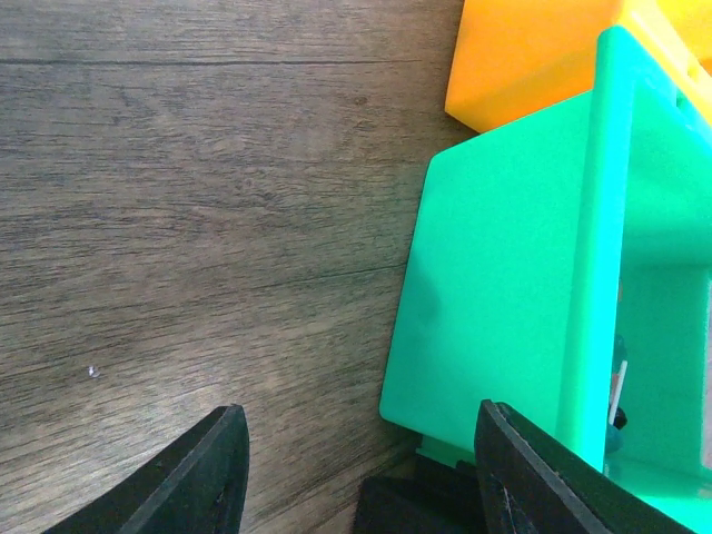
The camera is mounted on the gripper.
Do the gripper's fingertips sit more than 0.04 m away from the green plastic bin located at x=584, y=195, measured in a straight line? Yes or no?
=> yes
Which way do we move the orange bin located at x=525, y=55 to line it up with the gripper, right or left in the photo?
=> left
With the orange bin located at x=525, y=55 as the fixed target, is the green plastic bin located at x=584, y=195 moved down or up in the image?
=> up
